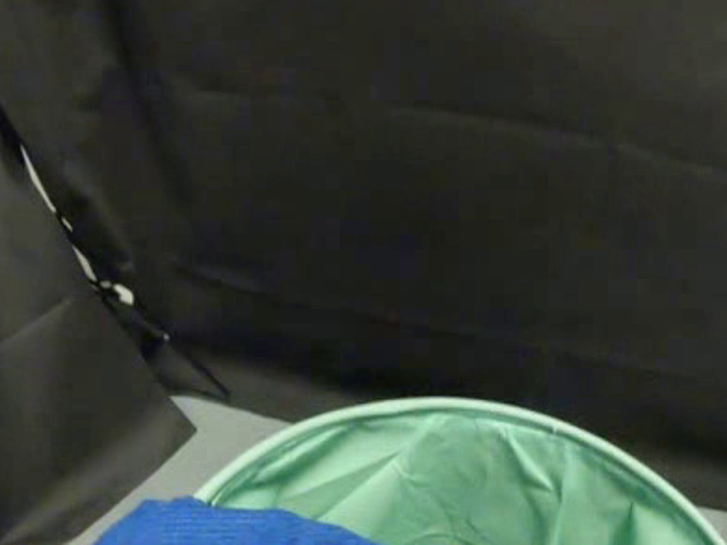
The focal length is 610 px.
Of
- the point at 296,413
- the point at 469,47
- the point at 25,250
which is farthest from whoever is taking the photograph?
the point at 296,413

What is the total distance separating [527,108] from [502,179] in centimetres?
10.3

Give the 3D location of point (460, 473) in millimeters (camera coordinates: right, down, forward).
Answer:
(78, 178, 440)

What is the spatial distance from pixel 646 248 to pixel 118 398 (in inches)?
31.35

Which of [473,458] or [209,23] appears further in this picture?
[209,23]

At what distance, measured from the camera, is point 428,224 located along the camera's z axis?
0.735 m

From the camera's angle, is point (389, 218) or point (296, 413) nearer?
point (389, 218)

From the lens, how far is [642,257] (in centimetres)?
70.0

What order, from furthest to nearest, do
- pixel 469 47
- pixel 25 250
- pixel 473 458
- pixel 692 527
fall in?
pixel 25 250 > pixel 469 47 > pixel 473 458 > pixel 692 527

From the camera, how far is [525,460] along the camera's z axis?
1.403 feet

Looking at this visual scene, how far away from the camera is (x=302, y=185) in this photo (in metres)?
0.743

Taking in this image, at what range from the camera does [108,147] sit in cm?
75.5

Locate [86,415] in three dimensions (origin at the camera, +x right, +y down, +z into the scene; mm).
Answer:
(-423, 225, 808)

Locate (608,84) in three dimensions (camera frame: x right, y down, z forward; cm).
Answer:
(26.5, -25.5, 60.1)

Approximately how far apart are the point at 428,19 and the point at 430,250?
0.327 meters

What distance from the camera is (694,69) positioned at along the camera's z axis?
22.40 inches

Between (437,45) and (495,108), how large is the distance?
103 mm

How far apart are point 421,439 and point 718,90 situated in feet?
1.827

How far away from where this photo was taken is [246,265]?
835 millimetres

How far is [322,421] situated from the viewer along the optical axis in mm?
392

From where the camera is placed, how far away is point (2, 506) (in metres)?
0.692

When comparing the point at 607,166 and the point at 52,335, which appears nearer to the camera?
the point at 607,166

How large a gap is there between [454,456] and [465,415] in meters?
0.043
